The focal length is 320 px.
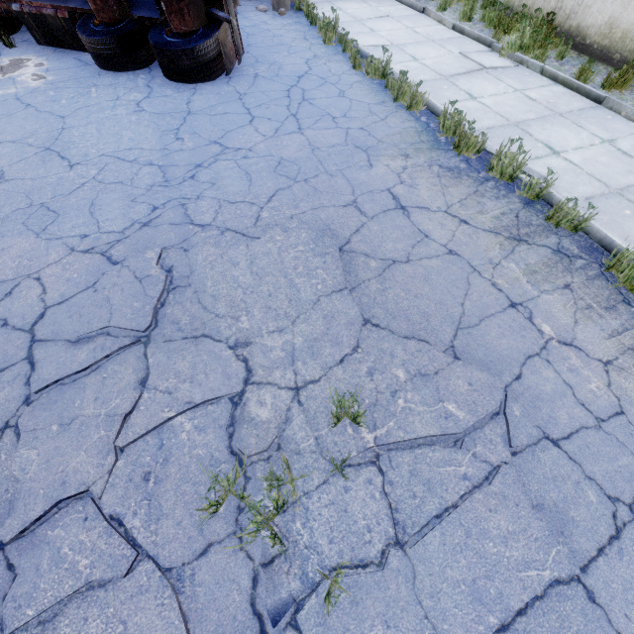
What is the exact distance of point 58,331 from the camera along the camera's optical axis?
9.55ft

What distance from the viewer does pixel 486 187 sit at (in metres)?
4.27

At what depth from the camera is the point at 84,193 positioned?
4.06 metres

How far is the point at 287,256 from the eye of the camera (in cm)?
339

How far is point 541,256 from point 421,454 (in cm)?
273

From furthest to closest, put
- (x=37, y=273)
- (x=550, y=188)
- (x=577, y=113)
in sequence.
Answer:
(x=577, y=113), (x=550, y=188), (x=37, y=273)

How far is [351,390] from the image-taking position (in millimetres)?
2633

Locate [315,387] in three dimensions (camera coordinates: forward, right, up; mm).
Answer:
(2643, -12, -590)

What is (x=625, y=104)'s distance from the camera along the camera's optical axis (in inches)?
215

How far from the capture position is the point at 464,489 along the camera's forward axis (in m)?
2.20

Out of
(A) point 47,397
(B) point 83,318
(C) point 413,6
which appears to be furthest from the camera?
(C) point 413,6

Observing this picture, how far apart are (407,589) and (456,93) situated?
7.38m

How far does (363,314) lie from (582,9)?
9.49 m

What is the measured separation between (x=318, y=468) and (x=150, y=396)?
142cm

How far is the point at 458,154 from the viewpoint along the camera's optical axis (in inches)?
180

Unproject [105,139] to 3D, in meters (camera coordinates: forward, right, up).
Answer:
(4.82, -3.22, 2.70)

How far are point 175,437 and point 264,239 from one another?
7.08ft

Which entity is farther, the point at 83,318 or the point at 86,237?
the point at 86,237

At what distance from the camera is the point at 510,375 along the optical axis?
2.73 metres

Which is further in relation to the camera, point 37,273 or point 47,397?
point 37,273

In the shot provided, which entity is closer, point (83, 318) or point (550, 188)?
point (83, 318)

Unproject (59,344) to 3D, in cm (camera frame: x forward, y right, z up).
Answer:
(279, -226, -24)

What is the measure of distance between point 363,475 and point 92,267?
11.0ft
